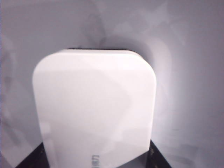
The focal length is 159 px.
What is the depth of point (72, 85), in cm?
7.9
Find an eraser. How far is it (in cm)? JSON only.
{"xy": [95, 105], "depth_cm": 8.3}
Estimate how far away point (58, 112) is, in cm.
8.4
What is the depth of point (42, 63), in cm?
7.4
